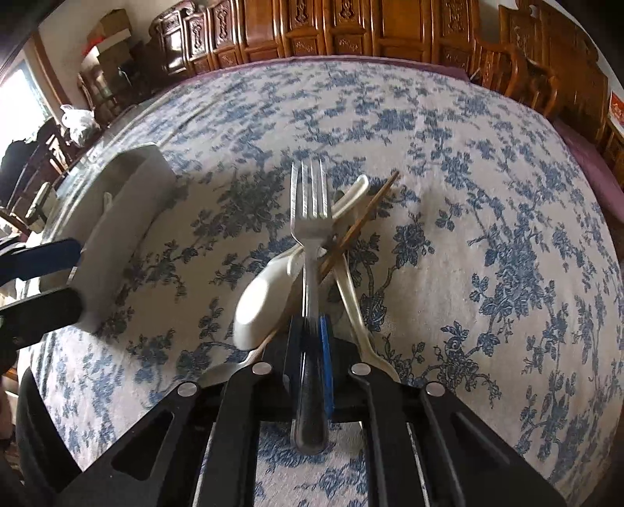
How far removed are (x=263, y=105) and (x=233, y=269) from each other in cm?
28.1

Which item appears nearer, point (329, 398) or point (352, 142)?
point (329, 398)

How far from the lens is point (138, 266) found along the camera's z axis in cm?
18.5

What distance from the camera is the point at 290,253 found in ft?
0.491

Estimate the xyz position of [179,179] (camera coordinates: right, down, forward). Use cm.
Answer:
(-15.2, -9.7, 23.8)

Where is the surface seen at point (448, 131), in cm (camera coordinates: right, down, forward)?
(16.5, -15.8, 22.1)

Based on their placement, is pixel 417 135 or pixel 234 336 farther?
pixel 417 135

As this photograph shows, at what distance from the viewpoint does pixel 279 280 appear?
13.4cm

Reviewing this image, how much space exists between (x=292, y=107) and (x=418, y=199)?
8.91 inches

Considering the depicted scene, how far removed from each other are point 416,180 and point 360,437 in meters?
0.196

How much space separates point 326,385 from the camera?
73 mm

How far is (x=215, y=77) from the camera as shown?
19.01 inches

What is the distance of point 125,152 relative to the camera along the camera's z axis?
218 mm

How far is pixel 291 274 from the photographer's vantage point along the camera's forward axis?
0.137 metres

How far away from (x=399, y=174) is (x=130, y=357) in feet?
0.906

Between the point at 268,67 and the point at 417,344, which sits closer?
the point at 417,344

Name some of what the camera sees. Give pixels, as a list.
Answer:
- window [19,105]

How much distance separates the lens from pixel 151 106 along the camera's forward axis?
49.9cm
